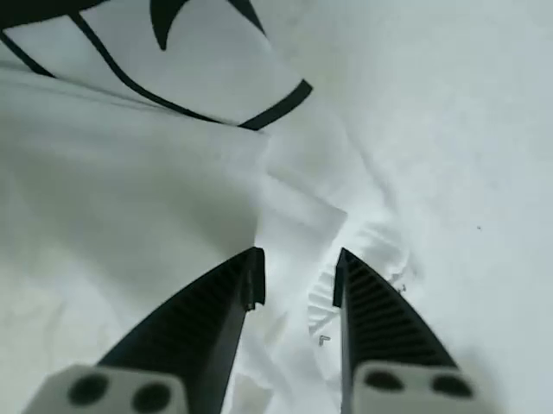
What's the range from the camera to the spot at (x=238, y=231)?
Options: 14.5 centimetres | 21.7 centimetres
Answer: 14.5 centimetres
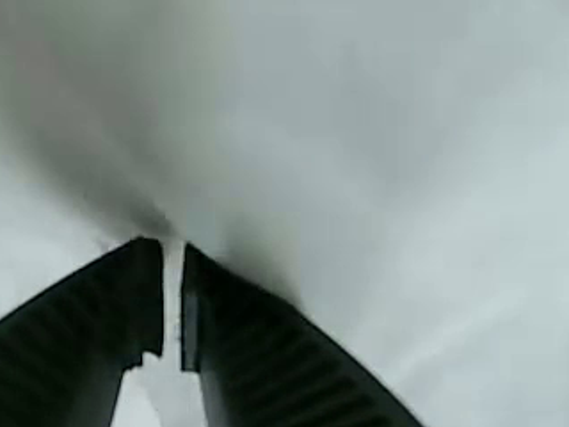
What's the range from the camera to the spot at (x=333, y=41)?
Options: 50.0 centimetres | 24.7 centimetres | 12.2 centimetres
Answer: 12.2 centimetres
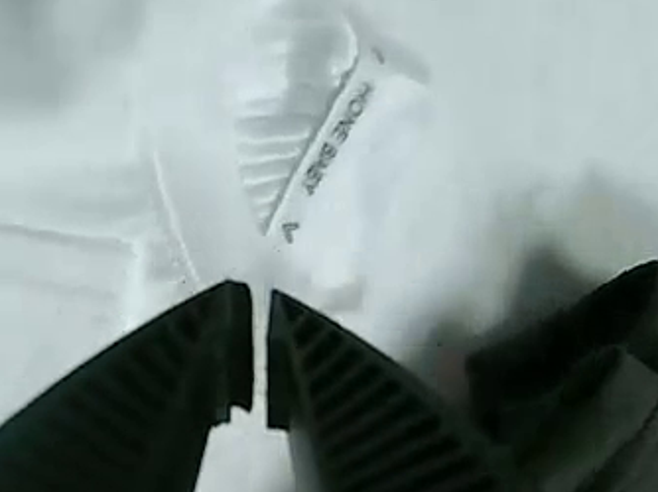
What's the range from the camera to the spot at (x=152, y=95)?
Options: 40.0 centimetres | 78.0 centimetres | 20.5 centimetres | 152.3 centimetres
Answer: 20.5 centimetres
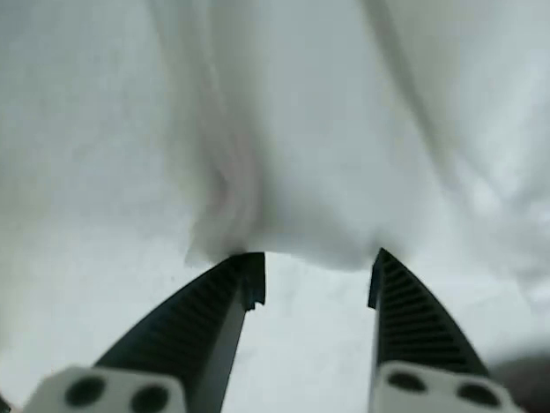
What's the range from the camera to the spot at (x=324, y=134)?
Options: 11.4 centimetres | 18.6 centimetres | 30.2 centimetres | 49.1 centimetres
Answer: 11.4 centimetres
